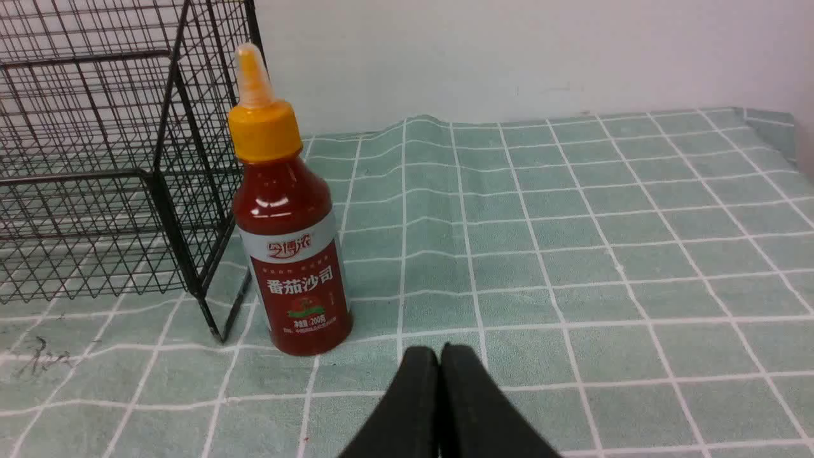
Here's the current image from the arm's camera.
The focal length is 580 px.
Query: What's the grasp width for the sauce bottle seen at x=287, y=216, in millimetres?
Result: 49 mm.
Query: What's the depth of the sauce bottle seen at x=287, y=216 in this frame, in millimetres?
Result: 287 mm.
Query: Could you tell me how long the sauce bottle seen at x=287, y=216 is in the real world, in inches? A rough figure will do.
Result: 7 in.
